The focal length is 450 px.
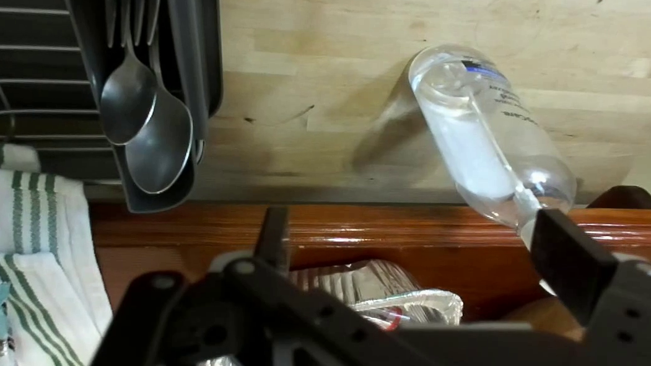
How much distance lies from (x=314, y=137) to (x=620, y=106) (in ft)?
1.167

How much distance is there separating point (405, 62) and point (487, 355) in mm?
402

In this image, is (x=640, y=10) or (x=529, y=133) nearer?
(x=529, y=133)

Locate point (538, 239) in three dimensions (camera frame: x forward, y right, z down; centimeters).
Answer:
(15.6, 7.3, 1.9)

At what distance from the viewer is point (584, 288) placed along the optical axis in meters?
0.129

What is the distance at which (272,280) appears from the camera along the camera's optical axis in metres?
0.111

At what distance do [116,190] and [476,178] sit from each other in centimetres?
30.0

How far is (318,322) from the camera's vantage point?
89mm

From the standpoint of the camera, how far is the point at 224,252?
15.40 inches

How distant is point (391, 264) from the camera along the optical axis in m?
0.406

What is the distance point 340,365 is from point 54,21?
0.373 m

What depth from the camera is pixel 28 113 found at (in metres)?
0.393

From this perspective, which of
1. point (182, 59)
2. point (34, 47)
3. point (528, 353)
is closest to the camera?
point (528, 353)

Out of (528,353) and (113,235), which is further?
(113,235)

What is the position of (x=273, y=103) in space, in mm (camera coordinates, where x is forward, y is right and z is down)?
(474, -55, -83)

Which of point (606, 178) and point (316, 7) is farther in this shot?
point (606, 178)

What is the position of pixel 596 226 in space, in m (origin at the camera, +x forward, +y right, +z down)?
(0.447, 0.265, 0.042)

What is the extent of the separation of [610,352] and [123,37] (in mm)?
269

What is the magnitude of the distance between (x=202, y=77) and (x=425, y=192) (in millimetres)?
379

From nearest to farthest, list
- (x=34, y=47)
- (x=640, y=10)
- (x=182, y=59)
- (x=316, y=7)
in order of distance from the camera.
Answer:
(x=182, y=59)
(x=34, y=47)
(x=316, y=7)
(x=640, y=10)

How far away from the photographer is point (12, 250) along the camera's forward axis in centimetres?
34.9

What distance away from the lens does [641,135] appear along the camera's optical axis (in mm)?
562

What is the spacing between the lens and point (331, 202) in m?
0.588
